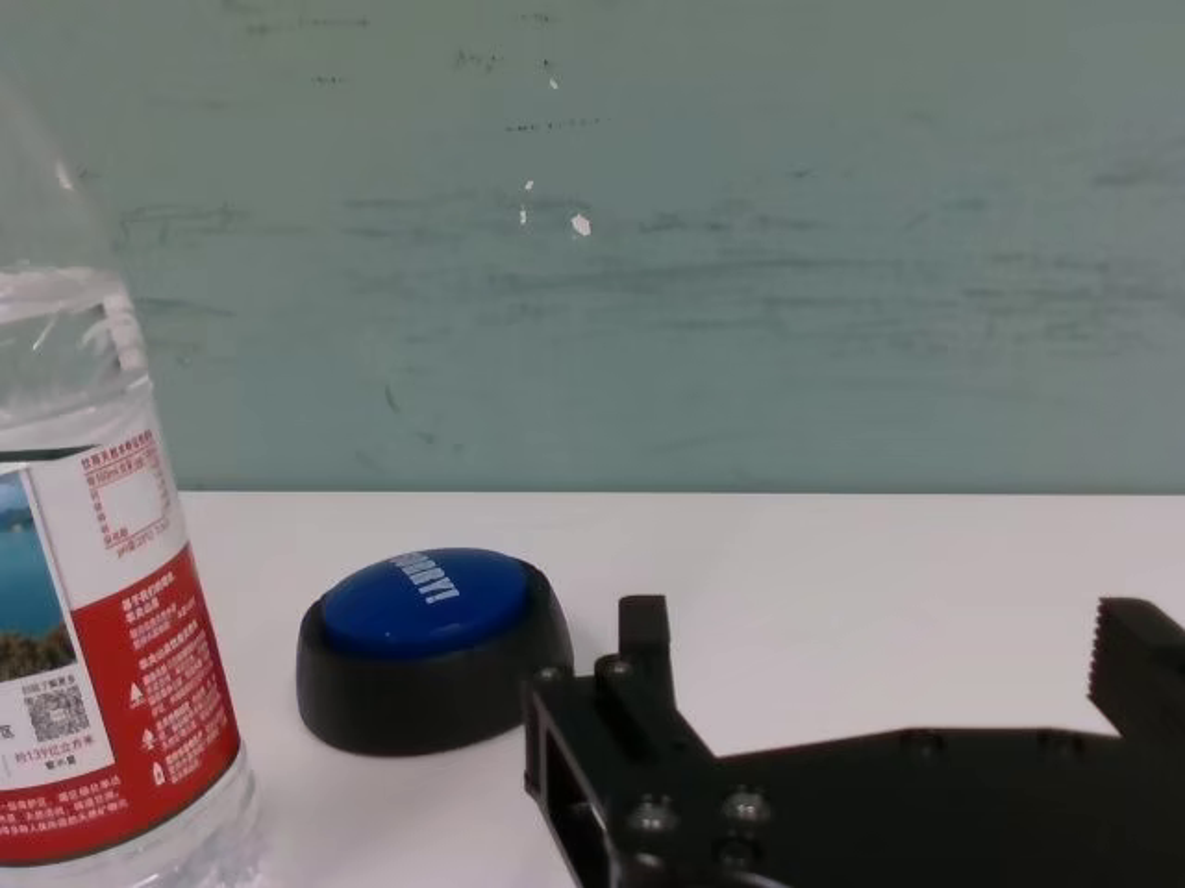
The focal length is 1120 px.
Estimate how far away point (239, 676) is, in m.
0.39
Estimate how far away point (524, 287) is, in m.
0.50
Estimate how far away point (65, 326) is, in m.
0.22
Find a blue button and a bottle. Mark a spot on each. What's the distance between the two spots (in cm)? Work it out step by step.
Blue button: pixel (430, 602), depth: about 33.6 cm
Bottle: pixel (124, 772), depth: about 23.5 cm
Difference across the image: about 5.2 cm
Depth difference = 33.6 - 23.5 = 10.1 cm
Straight-line distance = sqrt(difference across the image^2 + depth difference^2) = sqrt(5.2^2 + 10.1^2) = 11.4 cm
